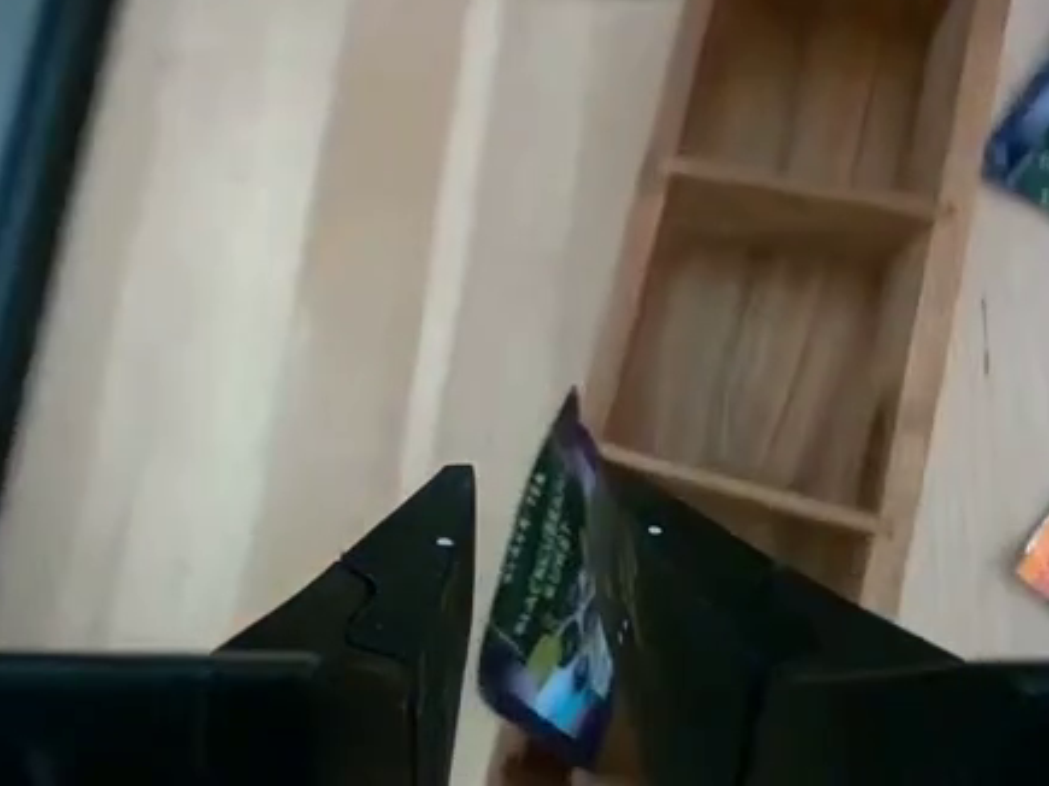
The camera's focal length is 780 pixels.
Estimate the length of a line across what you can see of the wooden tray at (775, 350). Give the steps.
Physical size ≈ 7.9 cm
Edge pixels: (634, 206), (961, 267)
Apparent size = √((961 − 634)² + (267 − 206)²) = 333 px
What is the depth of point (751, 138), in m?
0.24
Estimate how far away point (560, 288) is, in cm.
25.3
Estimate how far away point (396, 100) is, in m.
0.28
